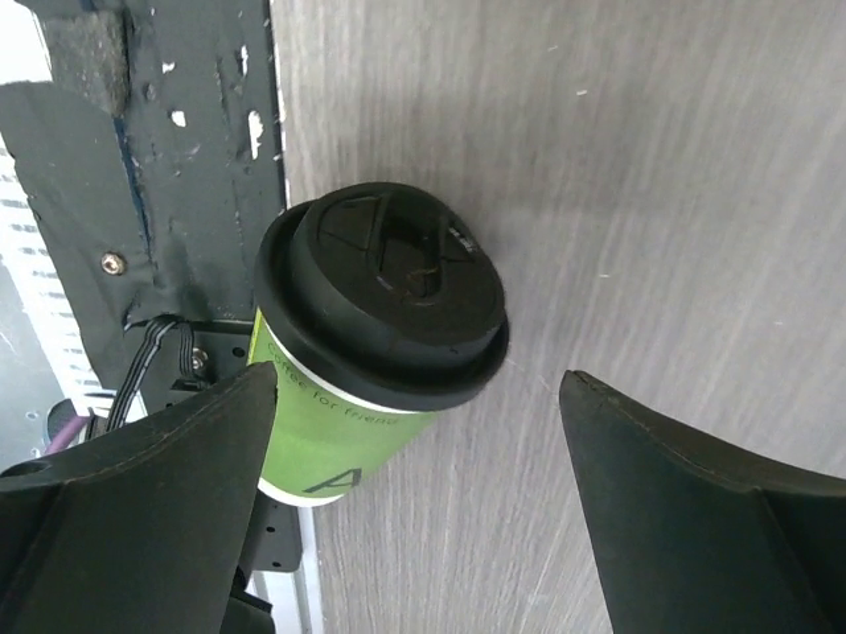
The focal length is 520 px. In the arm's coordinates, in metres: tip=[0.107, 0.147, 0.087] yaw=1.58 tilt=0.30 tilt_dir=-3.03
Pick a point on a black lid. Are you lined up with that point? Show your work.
Black lid: pixel (380, 291)
Spot straight below the gripper: (415, 378)
Error right in the picture ~ -0.011 m
Error up in the picture ~ 0.022 m
Picture right, in the arm's axes = (cos(yaw), sin(yaw)) = (cos(1.58), sin(1.58)) = (-0.009, 1.000)
Picture up, in the arm's axes = (-sin(yaw), cos(yaw)) = (-1.000, -0.009)
Move = error right * picture right + error up * picture up = -0.011 * (-0.009, 1.000) + 0.022 * (-1.000, -0.009) = (-0.022, -0.011) m
Target = tip + move = (0.107, 0.147) + (-0.022, -0.011) = (0.085, 0.136) m
Length of the move = sqrt((-0.022)**2 + (-0.011)**2) = 0.025 m
Lined up (within 0.02 m)? 0.025 >= 0.02, so no
